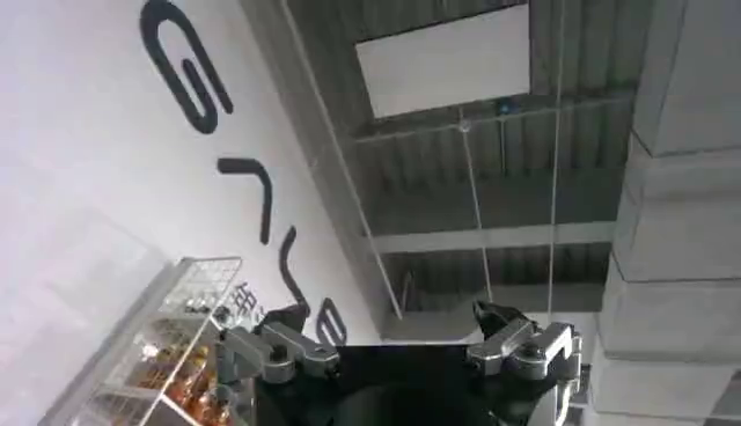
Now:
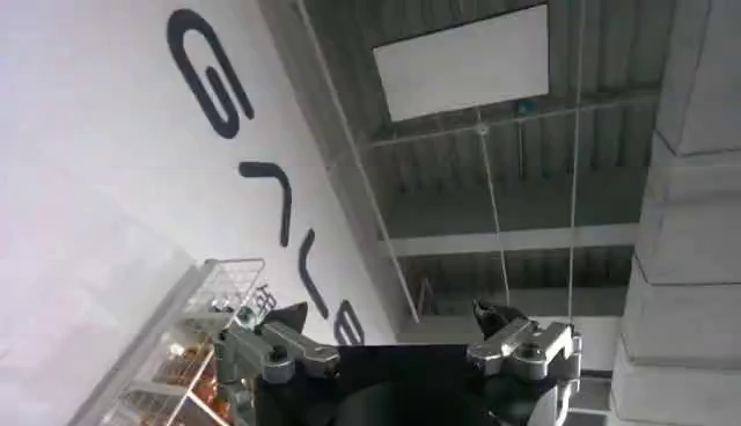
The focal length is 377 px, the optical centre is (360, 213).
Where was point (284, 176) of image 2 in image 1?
[264, 172]
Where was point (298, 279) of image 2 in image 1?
[279, 277]
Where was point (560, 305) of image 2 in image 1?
[541, 301]
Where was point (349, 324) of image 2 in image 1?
[331, 322]
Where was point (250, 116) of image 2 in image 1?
[229, 110]
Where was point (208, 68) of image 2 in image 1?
[185, 61]
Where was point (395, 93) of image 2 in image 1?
[378, 89]
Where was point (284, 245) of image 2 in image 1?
[264, 244]
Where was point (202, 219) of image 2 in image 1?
[177, 217]
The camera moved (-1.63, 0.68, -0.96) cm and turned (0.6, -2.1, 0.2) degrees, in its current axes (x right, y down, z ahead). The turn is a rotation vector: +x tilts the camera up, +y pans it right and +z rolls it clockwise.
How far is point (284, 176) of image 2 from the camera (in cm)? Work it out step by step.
Match in image 1: (264, 172)
Lens distortion: small
Without the rotation = (264, 172) rotated by (-0.6, 2.1, -0.2) degrees = (279, 177)
Parallax in x = 279 - 284 = -5 px, too small to triangulate
Depth by eye ≈ 143.6 cm
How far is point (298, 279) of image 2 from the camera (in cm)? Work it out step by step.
Match in image 1: (279, 277)
Lens distortion: small
Without the rotation = (279, 277) rotated by (-0.6, 2.1, -0.2) degrees = (293, 281)
Parallax in x = 293 - 298 = -5 px, too small to triangulate
Depth by eye ≈ 147.1 cm
